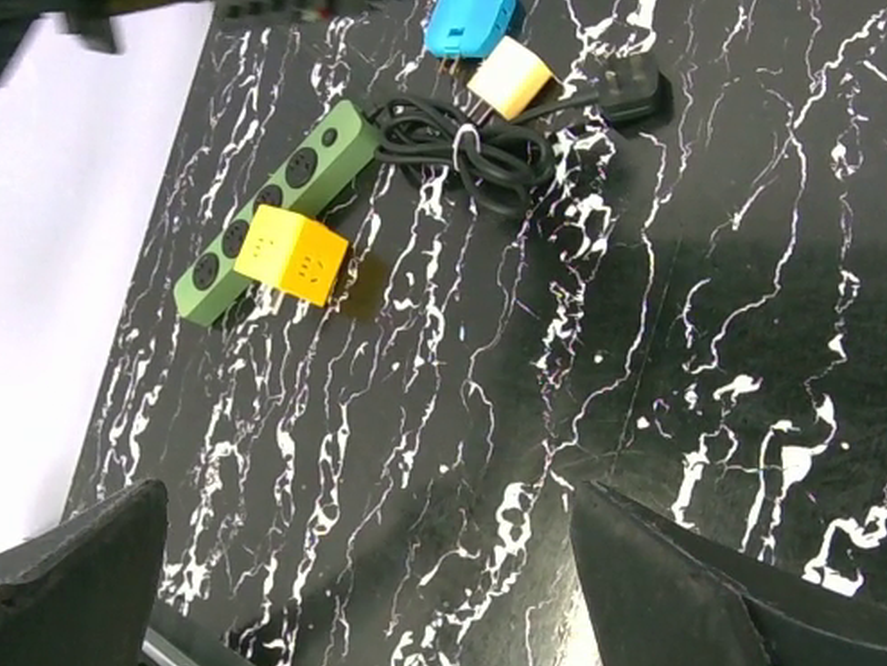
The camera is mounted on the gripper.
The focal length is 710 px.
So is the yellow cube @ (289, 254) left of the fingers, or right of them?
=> left
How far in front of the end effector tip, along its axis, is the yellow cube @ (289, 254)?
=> 35.5 centimetres
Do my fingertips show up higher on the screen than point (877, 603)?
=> yes
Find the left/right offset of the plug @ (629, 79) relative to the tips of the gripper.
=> 16.0 centimetres to the right
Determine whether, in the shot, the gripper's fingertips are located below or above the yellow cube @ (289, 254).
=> below
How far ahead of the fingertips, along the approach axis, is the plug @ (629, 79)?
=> 34.9 centimetres
